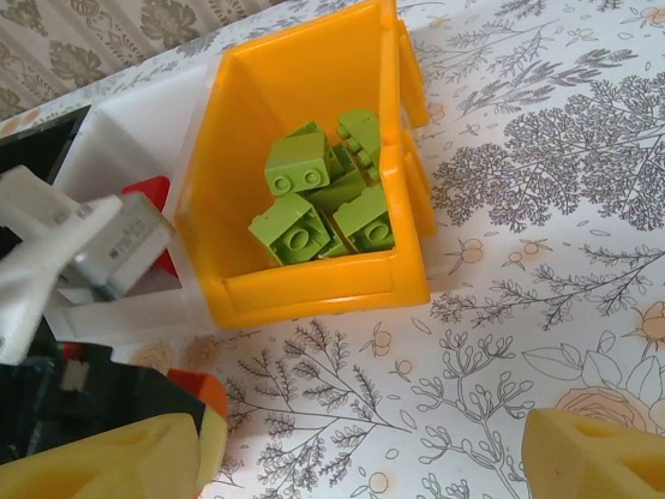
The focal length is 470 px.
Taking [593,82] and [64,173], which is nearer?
[593,82]

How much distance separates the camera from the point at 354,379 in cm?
24.3

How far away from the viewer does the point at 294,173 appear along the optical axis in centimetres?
24.2

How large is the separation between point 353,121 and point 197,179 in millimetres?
104

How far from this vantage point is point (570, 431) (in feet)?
0.251

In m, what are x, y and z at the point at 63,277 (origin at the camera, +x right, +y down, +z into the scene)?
(-0.106, 0.011, 0.188)

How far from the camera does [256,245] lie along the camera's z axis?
287 millimetres

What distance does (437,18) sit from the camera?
0.372 metres

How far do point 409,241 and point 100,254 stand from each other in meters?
0.126

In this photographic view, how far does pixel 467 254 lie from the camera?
252 mm

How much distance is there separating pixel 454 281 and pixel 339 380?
8.1cm

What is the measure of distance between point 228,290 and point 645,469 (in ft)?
0.682

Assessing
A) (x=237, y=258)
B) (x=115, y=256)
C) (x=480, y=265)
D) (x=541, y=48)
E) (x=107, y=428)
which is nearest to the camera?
(x=107, y=428)

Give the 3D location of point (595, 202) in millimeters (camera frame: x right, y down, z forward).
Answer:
(137, -25, 236)

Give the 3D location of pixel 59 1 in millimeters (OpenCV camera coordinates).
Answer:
(-295, -268, 519)

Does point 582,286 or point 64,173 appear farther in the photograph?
point 64,173

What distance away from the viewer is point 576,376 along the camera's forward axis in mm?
198

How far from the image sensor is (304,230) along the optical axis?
0.249m

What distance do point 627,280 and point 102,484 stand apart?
22.2 cm

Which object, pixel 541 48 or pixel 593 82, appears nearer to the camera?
pixel 593 82

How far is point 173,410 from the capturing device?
17.8 cm

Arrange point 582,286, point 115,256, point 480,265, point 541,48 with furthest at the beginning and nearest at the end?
1. point 541,48
2. point 480,265
3. point 582,286
4. point 115,256

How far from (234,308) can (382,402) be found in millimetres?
91
